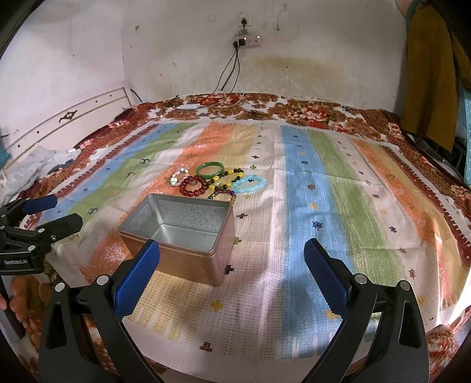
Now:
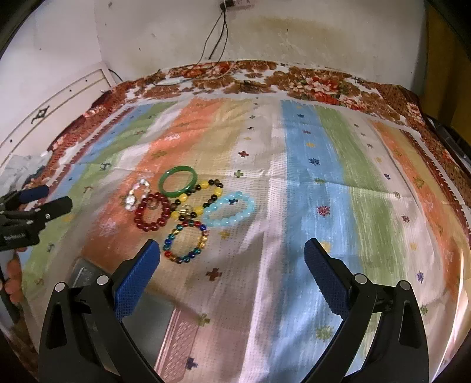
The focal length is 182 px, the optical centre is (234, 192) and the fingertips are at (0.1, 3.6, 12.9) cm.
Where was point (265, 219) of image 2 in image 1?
[273, 190]
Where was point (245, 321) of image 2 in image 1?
[266, 237]
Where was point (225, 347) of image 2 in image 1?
[254, 253]
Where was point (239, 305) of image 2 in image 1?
[261, 229]
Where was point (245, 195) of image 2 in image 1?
[258, 177]
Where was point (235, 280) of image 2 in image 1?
[257, 216]
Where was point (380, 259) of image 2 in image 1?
[355, 215]
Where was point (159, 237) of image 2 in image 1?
[201, 199]
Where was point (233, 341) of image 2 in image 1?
[259, 249]
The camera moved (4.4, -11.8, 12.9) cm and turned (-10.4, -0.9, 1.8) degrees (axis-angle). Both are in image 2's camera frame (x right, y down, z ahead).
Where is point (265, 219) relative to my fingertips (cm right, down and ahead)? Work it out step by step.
In image 1: (273, 190)
Lens distortion: small
With the camera's turn undone = (273, 190) rotated by (10.4, 0.9, -1.8) degrees = (276, 155)
Disparity in y = 155 - 219 = -64 px
Pixels from centre = 155 - 192 = -37 px
Depth = (focal length × move down - pixels from centre × move ahead) / disparity = (182 × (-11.8) - (-37) × 12.9) / (-64) = (-2147.6 - (-477.3)) / (-64) = -1670.3 / (-64) = 26.1 cm
Right of the camera = (x - centre x) × depth / focal length = (265 - 234) × 26.1 / 182 = 4.4 cm
Down from the camera = (y - centre y) × depth / focal length = (219 - 192) × 26.1 / 182 = 3.9 cm
From the fingertips = (right, down, depth) - fingertips = (4.4, 3.9, 26.1) - (0.1, 3.6, 12.9) = (4.3, 0.3, 13.2) cm
Between the fingers? no
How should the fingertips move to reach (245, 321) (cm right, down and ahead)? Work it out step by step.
In image 1: (266, 237)
Lens distortion: too large to triangulate
Depth ≈ 15.7 cm
Right of the camera ≈ 1.1 cm
Down from the camera ≈ 13.6 cm
From the fingertips = (right, down, depth) - fingertips = (1.1, 13.6, 15.7) - (0.1, 3.6, 12.9) = (1.0, 10.0, 2.8) cm
Between the fingers? no
